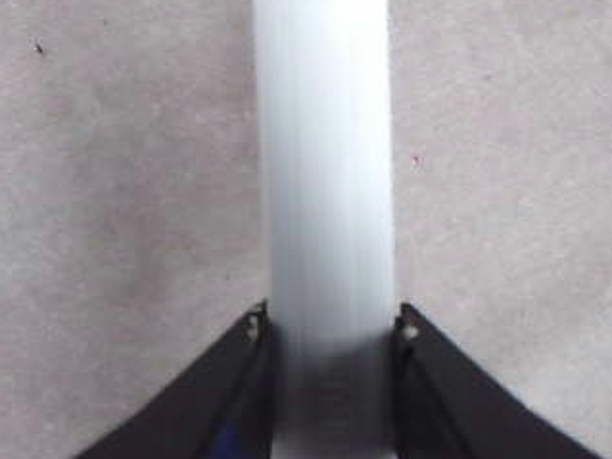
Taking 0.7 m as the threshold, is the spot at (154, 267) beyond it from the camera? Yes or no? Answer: No
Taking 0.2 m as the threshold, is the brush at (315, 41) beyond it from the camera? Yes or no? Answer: No
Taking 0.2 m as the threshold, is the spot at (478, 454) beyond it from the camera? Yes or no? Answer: No
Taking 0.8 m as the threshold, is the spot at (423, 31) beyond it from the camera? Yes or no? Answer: No
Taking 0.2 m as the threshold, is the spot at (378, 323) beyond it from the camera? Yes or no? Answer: No
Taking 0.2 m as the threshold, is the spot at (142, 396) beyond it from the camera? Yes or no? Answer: Yes
